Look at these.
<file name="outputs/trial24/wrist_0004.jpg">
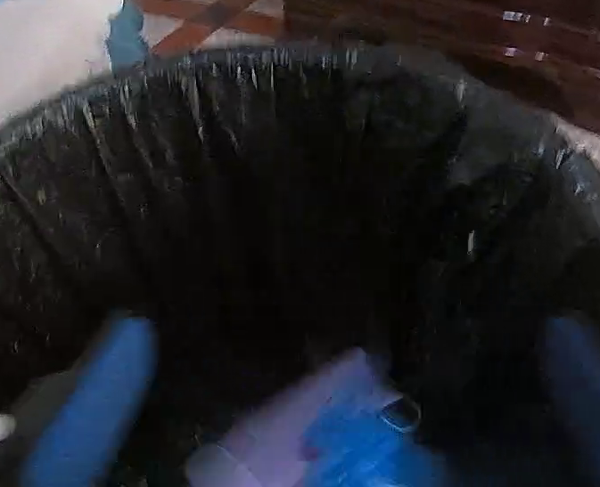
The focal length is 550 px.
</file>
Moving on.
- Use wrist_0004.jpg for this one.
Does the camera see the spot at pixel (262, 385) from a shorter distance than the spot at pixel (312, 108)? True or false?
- false
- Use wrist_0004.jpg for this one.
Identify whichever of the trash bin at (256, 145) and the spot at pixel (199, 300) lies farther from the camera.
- The more distant is the spot at pixel (199, 300).
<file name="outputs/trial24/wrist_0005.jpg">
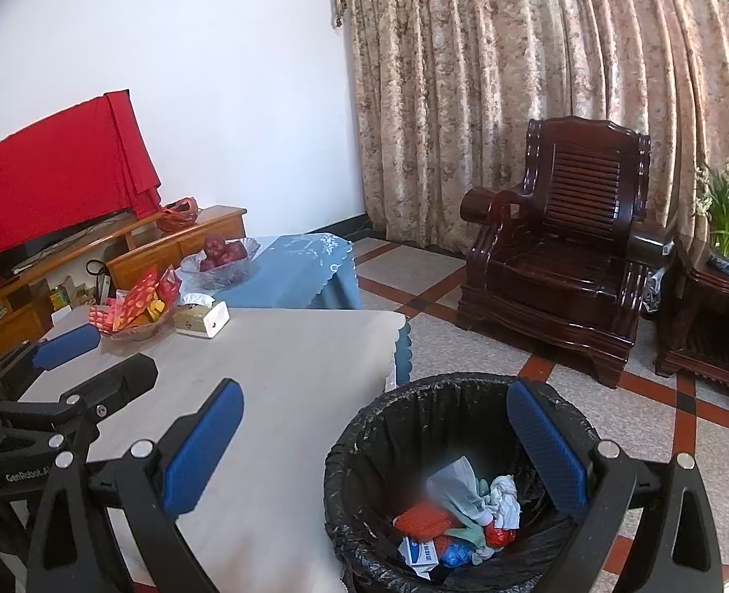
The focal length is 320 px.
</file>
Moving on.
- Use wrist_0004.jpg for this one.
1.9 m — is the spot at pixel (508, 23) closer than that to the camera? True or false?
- true
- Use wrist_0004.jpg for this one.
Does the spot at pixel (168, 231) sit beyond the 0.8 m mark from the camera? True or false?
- false
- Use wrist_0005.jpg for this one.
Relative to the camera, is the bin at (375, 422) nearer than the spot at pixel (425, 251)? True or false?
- true
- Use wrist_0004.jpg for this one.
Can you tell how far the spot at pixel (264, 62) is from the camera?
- Looks like 0.284 m.
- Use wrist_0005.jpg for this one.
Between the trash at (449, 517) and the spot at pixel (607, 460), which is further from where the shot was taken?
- The trash at (449, 517) is further.
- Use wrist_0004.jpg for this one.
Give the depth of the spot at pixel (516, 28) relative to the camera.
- Close to 0.928 m.
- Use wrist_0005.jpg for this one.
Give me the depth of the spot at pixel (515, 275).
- Maybe 1.145 m.
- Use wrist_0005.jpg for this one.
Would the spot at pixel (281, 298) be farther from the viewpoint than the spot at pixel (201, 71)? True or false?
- false
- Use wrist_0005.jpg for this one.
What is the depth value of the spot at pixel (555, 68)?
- Roughly 1.236 m from the viewpoint.
